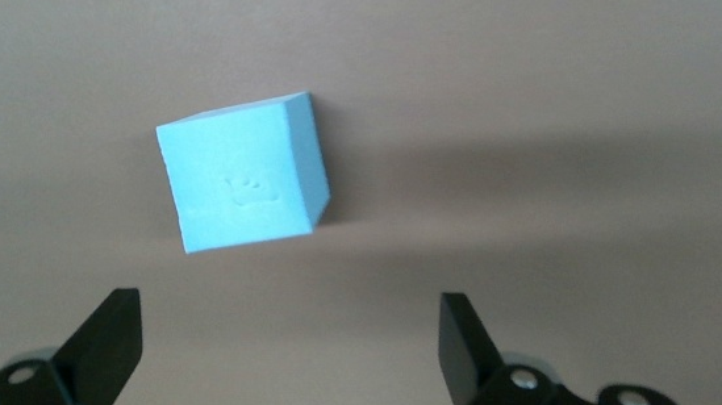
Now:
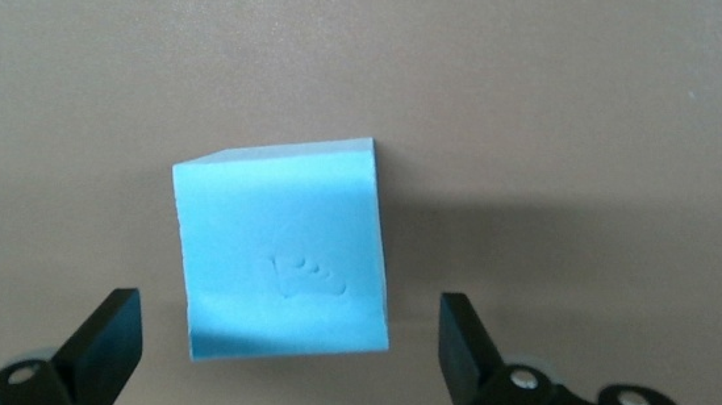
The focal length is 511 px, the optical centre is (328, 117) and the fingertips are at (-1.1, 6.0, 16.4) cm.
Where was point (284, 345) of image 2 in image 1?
[244, 236]
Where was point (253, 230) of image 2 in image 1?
[213, 164]
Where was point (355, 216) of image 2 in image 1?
[280, 145]
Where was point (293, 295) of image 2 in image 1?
[245, 203]
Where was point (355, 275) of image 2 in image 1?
[284, 186]
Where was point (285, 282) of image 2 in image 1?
[238, 195]
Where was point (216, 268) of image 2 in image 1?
[193, 192]
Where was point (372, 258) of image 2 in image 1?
[297, 178]
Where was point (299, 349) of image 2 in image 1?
[254, 237]
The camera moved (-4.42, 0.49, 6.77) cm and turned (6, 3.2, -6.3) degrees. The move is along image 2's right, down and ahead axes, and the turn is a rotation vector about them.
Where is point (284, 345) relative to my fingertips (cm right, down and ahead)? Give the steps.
In image 1: (244, 236)
Lens distortion: small
Without the rotation = (244, 236) rotated by (-6, -3.2, 6.3) degrees = (195, 284)
Shift in x = 195 − 284 = -89 px
Pixels from centre = 195 − 328 = -133 px
Depth = (focal length × move right − pixels from centre × move ahead) / shift = (511 × (-4.42) − (-133) × 6.77) / (-89) = (-2258.62 − (-900.41)) / (-89) = -1358.21 / (-89) = 15.3 cm
Right of the camera = (x − centre x) × depth / focal length = (284 − 328) × 15.3 / 511 = -1.3 cm
Down from the camera = (y − centre y) × depth / focal length = (345 − 117) × 15.3 / 511 = 6.8 cm
Offset = (right, down, depth) − fingertips = (-1.3, 6.8, 15.3) − (-1.1, 6.0, 16.4) = (-0.2, 0.8, -1.1) cm
Would closing now pinch that exact spot? yes
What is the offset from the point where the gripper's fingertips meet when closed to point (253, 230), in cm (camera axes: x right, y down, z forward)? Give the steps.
In image 1: (213, 164)
Lens distortion: small
Without the rotation = (213, 164) rotated by (-6, -3.2, 6.3) degrees = (173, 205)
Shift in x = 173 − 253 = -80 px
Pixels from centre = 173 − 328 = -155 px
Depth = (focal length × move right − pixels from centre × move ahead) / shift = (511 × (-4.42) − (-155) × 6.77) / (-80) = (-2258.62 − (-1049.35)) / (-80) = -1209.27 / (-80) = 15.1 cm
Right of the camera = (x − centre x) × depth / focal length = (253 − 328) × 15.1 / 511 = -2.2 cm
Down from the camera = (y − centre y) × depth / focal length = (230 − 117) × 15.1 / 511 = 3.3 cm
Offset = (right, down, depth) − fingertips = (-2.2, 3.3, 15.1) − (-1.1, 6.0, 16.4) = (-1.1, -2.7, -1.3) cm
Would closing now pinch that exact spot? no
